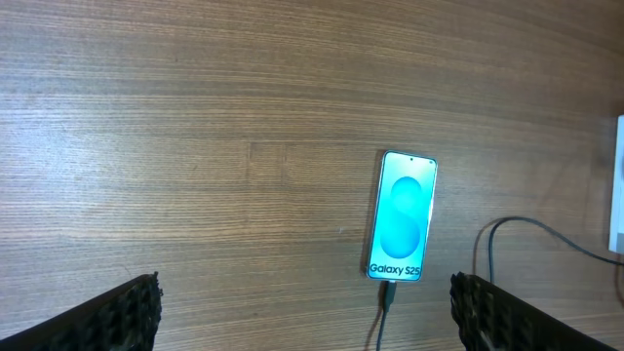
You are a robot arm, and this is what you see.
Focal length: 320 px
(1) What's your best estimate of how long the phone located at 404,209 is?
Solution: 14.6cm
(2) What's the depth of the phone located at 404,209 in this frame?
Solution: 36.4cm
